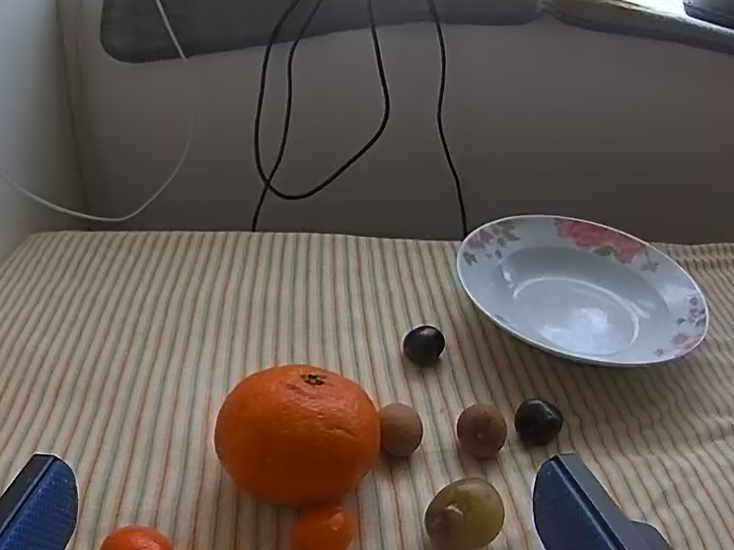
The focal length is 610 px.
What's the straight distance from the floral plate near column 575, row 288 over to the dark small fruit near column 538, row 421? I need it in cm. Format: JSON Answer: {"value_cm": 16}
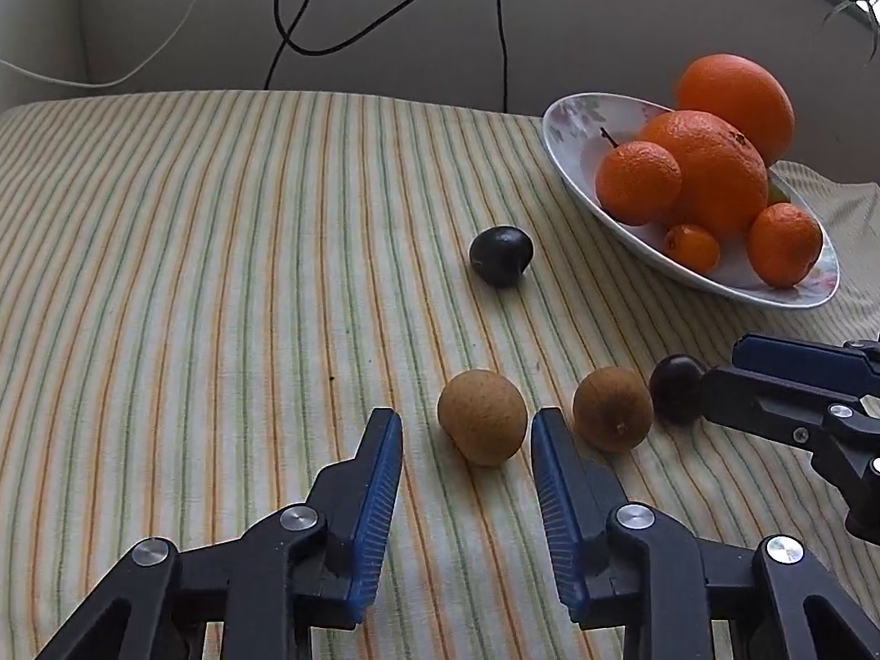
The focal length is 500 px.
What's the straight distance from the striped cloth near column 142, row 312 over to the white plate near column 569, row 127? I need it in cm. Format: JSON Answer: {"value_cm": 22}
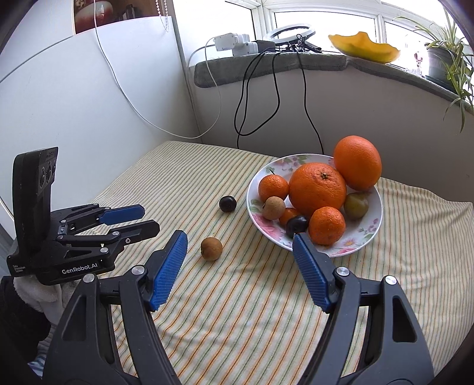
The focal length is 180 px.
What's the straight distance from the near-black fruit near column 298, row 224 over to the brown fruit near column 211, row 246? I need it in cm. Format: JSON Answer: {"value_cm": 10}
